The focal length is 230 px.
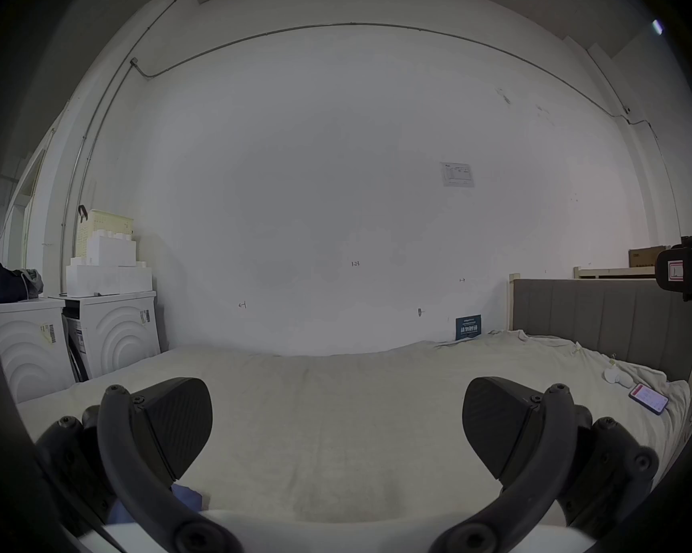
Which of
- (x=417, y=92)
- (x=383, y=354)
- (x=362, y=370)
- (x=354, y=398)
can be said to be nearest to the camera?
(x=354, y=398)

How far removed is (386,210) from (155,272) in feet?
5.099

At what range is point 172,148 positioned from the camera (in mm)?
1177

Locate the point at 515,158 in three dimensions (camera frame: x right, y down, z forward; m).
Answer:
(1.230, -0.827, 1.183)

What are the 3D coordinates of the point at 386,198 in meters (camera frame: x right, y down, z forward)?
(0.225, -0.429, 1.186)

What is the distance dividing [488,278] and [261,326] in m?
1.339

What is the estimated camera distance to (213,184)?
117.8 centimetres

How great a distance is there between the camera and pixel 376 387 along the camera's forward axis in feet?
2.367

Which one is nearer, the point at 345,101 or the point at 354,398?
the point at 354,398

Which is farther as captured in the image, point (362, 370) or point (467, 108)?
point (467, 108)

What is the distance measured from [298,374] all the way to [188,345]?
2.610ft

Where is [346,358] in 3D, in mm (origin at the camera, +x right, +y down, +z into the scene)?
(2, 392, 1035)

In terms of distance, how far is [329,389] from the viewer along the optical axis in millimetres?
721

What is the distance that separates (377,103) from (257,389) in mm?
1674

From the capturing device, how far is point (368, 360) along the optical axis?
39.02 inches

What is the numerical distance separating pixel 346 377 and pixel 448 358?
17.59 inches

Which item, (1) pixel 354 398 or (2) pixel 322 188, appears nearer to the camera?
(1) pixel 354 398

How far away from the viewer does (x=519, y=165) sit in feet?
3.884

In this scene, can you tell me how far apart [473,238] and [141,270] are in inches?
79.01

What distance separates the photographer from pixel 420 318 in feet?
3.900

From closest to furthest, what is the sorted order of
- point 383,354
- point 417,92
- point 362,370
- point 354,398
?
point 354,398 → point 362,370 → point 383,354 → point 417,92

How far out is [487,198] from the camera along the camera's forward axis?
1.190 m

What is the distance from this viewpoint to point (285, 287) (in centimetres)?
118.4
